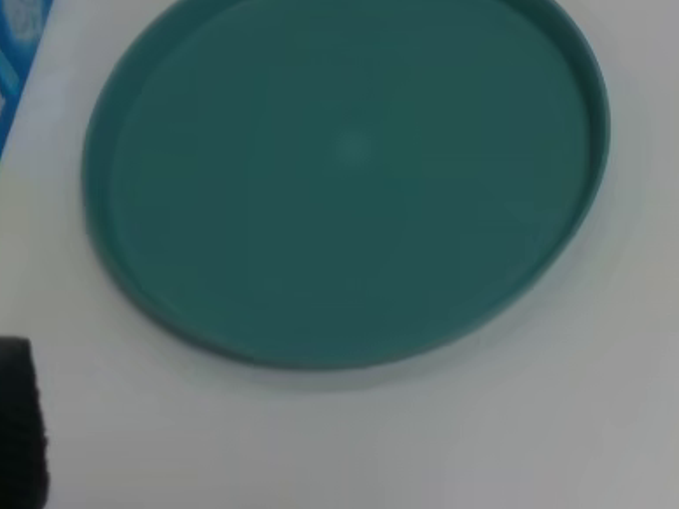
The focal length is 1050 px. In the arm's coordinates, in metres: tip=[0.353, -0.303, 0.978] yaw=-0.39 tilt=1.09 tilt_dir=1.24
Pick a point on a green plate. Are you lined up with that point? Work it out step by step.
Green plate: pixel (347, 153)
Where the gripper would land, going straight down: below the picture
Error right in the picture ≈ -0.062 m
Error up in the picture ≈ 0.246 m
Picture right, in the arm's axes = (cos(yaw), sin(yaw)) = (cos(-0.39), sin(-0.39)) = (0.925, -0.380)
Picture up, in the arm's axes = (-sin(yaw), cos(yaw)) = (0.380, 0.925)
Move = error right × picture right + error up × picture up = -0.062 × (0.925, -0.380) + 0.246 × (0.380, 0.925) = (0.036, 0.251) m
Target = tip + move = (0.353, -0.303) + (0.036, 0.251) = (0.389, -0.052) m
Length of the move = √(0.036² + 0.251²) = 0.254 m
Lined up (within 0.02 m)? 0.254 ≥ 0.02, so no
